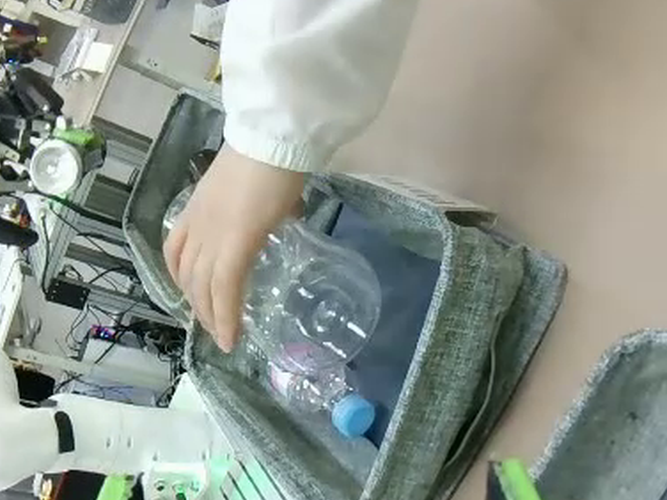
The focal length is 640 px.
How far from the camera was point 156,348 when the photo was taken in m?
2.48

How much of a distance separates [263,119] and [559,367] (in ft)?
0.81

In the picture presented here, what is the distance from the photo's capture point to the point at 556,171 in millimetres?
440

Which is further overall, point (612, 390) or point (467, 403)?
point (467, 403)

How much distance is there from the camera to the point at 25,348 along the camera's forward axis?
225.1cm

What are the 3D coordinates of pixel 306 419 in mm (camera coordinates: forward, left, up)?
(538, 23, -146)

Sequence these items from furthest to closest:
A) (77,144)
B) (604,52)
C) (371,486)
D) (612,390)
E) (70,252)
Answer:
(70,252) → (77,144) → (604,52) → (371,486) → (612,390)

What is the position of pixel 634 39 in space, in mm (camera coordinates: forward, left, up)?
(413, -218, 155)

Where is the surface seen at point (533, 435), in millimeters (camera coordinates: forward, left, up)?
(390, -131, -119)

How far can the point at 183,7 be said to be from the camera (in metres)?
3.98

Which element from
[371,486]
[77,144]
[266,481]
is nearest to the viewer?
[371,486]

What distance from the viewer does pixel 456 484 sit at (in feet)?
1.37

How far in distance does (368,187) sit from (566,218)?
0.14 m

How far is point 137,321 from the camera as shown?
2474mm

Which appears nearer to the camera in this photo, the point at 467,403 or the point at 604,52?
the point at 467,403

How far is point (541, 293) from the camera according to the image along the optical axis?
1.346 ft

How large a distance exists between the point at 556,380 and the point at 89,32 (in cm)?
223.3

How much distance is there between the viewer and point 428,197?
48.1 cm

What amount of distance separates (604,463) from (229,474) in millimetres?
663

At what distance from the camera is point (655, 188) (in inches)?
14.71

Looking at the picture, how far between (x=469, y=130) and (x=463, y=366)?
22.8cm

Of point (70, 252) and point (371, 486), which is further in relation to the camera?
point (70, 252)

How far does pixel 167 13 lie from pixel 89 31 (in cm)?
224.0
